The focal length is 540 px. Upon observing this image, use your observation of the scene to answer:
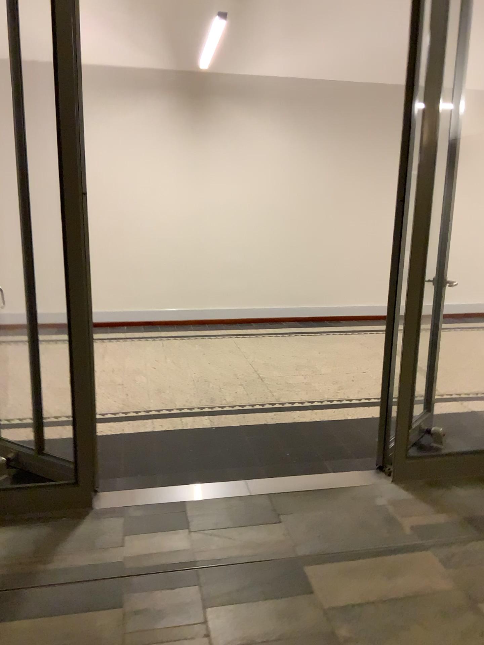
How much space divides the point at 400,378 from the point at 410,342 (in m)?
0.20

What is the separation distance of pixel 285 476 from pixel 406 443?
0.70 metres

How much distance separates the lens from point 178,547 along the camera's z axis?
2402 mm

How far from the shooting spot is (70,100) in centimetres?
241

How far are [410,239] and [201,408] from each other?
6.53 ft

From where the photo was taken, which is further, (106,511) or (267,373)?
(267,373)

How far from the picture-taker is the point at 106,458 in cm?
317

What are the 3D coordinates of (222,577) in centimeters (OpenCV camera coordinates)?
(-8, 108, 222)

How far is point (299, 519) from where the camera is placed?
2.66m

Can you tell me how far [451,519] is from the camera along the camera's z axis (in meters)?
2.69

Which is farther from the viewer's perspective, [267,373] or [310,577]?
[267,373]

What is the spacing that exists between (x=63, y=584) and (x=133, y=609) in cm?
33

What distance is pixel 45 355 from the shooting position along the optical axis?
3.50m

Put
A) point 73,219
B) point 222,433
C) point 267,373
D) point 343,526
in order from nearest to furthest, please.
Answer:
point 73,219
point 343,526
point 222,433
point 267,373

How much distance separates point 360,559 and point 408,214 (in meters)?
1.71

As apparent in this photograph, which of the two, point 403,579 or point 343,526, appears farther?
point 343,526

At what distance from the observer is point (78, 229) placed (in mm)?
2475

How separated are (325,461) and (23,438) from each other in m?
1.92

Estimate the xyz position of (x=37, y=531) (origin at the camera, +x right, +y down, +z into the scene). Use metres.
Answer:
(-0.94, 1.00, 2.47)

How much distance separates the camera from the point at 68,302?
8.21ft

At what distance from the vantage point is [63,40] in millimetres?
2475

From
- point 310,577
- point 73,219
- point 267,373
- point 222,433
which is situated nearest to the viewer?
point 310,577

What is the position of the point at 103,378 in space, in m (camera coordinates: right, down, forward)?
(-1.15, 0.52, 4.49)
